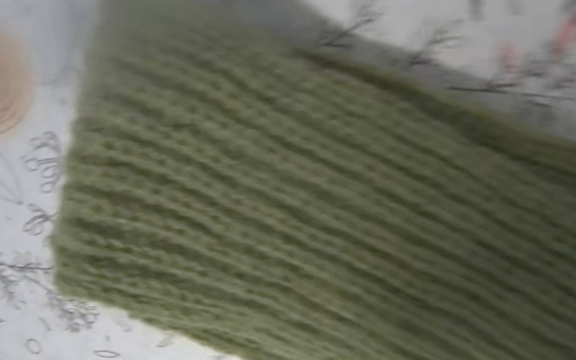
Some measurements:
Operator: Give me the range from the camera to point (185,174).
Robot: 14.5 centimeters
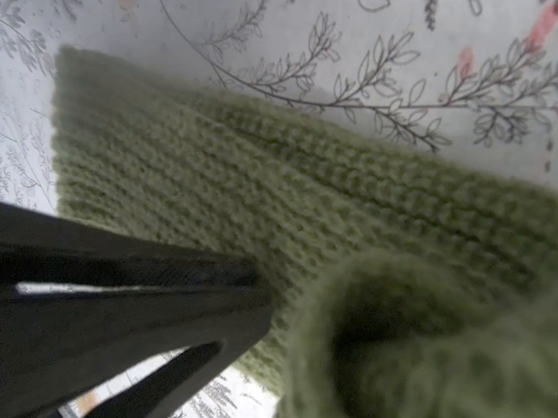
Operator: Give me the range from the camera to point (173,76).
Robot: 15.5 centimeters
